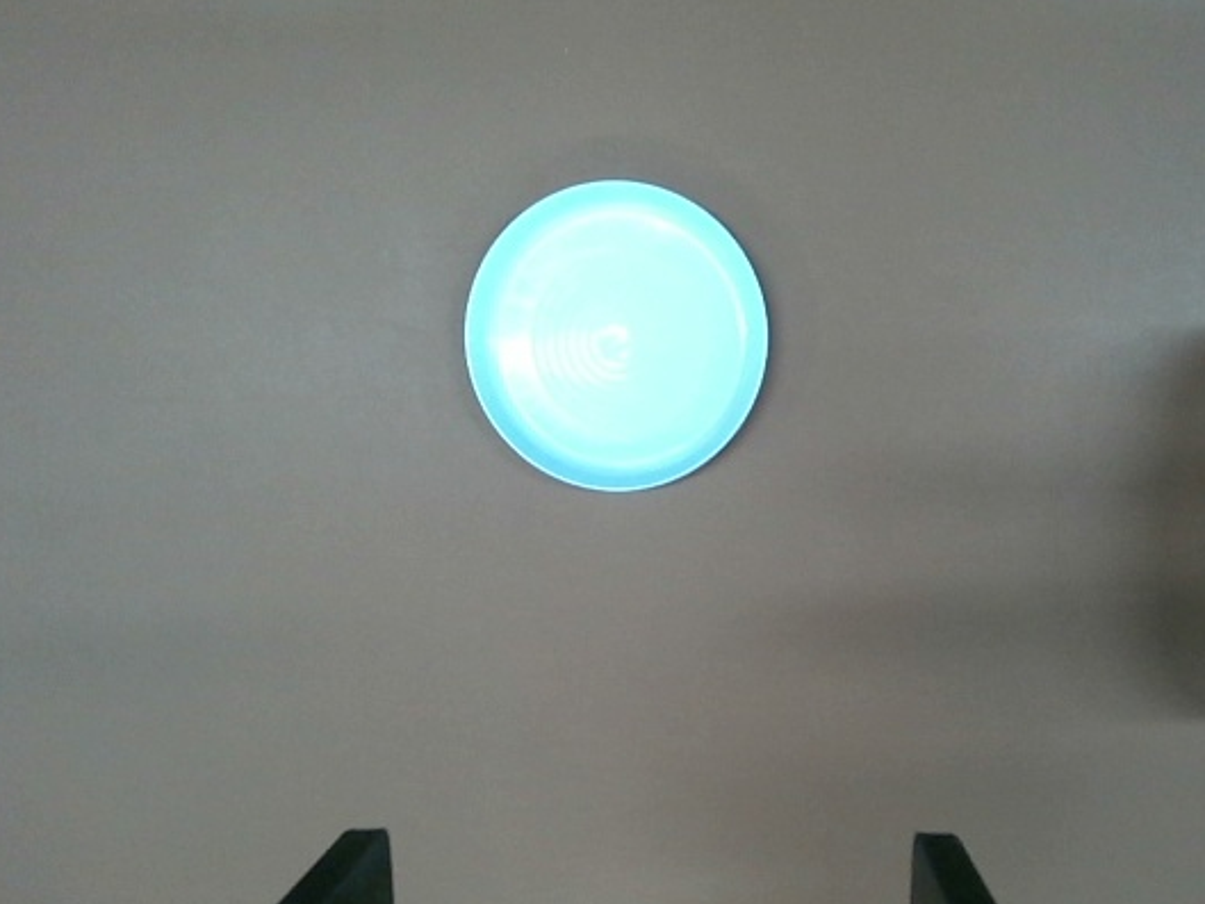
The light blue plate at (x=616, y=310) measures 186 mm across.
